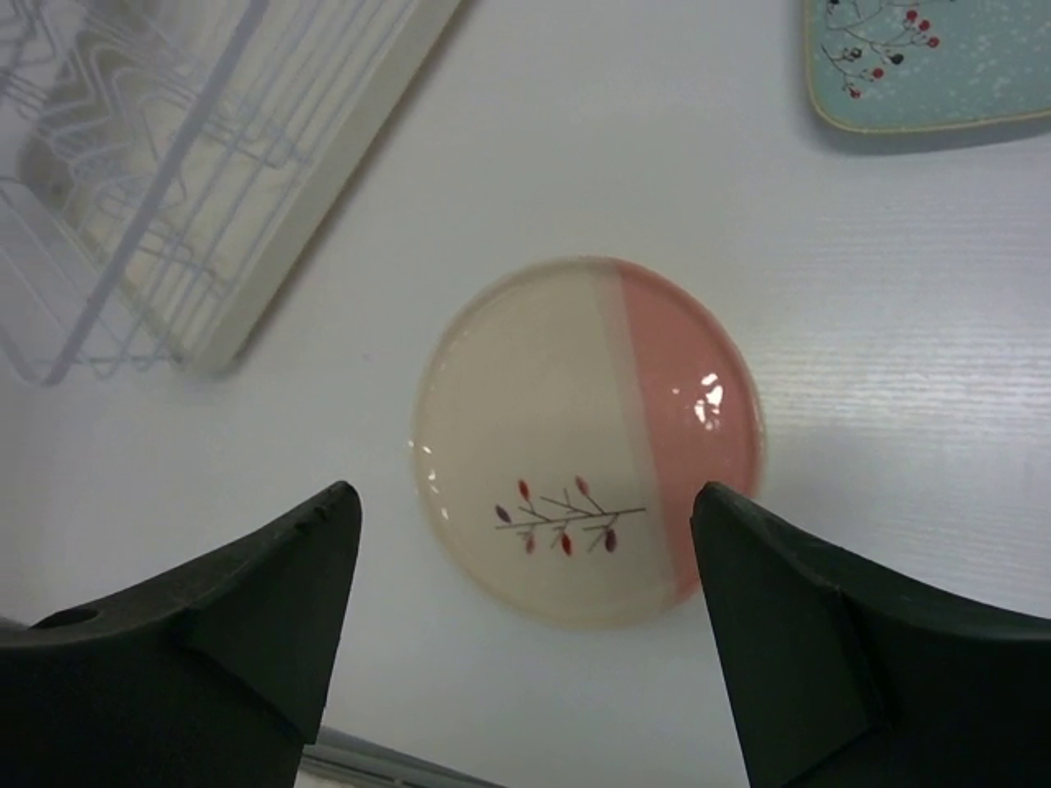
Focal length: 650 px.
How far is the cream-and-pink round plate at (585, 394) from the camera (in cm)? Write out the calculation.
Real size ≈ 20.7 cm
Edges: (494, 593), (674, 285)
Size in the image = √((674 − 494)² + (593 − 285)²) = 357 px
Depth = focal length × real size ÷ size in the image = 650 × 20.7 ÷ 357 = 37.7 cm
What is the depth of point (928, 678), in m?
0.061
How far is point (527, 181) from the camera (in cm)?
40.2
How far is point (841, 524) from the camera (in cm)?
32.4
